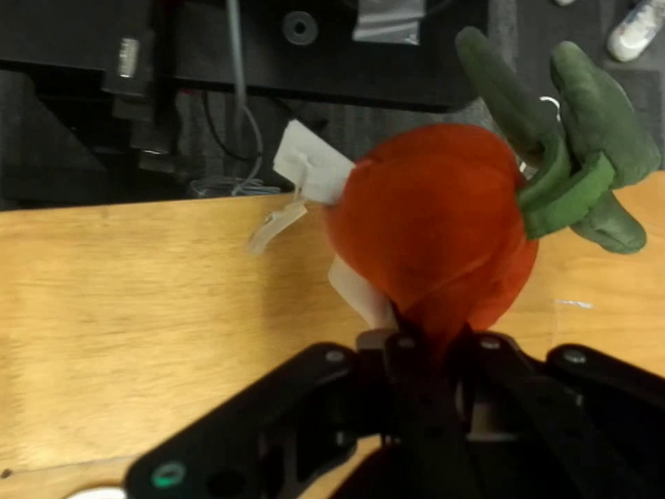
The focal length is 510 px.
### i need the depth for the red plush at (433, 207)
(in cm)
About 15.0 cm.

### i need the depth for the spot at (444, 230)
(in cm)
About 14.8 cm.

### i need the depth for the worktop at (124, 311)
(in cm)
About 29.6 cm.

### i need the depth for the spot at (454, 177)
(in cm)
About 15.1 cm.

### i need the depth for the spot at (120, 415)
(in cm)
About 29.1 cm.

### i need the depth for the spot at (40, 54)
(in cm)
About 26.4 cm.

